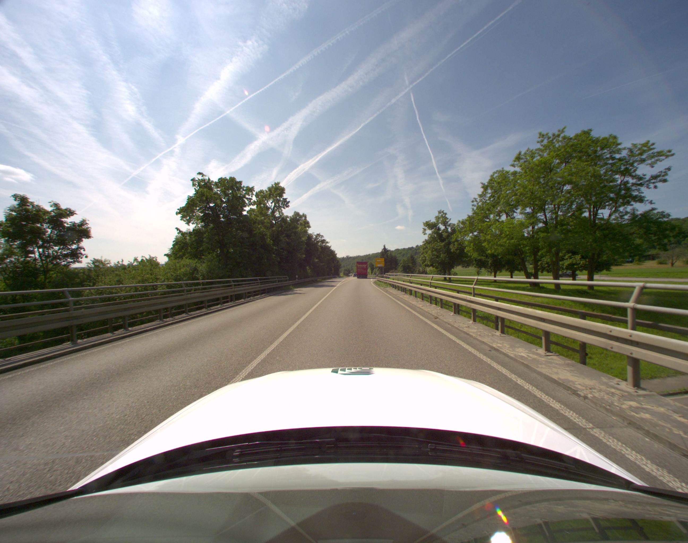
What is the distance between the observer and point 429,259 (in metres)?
43.3

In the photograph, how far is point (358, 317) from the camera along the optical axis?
8465 millimetres

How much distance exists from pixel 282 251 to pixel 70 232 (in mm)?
18184

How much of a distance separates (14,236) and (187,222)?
9958 millimetres

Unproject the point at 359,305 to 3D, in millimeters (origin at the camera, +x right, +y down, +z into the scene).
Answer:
(477, 1584, 11578)

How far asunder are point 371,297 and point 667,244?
2732cm

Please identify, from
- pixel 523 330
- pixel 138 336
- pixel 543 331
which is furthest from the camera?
pixel 138 336

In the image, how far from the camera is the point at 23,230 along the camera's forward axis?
14099 millimetres

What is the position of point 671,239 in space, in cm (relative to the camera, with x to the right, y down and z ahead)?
(2798, -263, 2231)

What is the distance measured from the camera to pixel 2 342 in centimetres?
484

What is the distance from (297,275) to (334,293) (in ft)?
60.2

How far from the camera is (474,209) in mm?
31346

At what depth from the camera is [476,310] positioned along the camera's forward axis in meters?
7.05

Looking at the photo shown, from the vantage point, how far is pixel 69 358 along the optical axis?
500cm

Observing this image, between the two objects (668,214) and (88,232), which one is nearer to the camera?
(88,232)

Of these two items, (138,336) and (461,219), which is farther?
(461,219)

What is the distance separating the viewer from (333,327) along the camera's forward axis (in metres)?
7.07

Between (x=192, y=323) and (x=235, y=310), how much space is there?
3.03 metres

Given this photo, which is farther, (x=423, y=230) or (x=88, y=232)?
(x=423, y=230)

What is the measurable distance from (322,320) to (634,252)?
30767 millimetres

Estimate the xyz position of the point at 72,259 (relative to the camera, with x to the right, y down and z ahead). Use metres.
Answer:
(-16.04, -0.60, 14.97)

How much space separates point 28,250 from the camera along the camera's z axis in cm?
1437

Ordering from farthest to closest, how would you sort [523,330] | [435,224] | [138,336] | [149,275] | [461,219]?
[435,224] > [461,219] > [149,275] > [138,336] > [523,330]
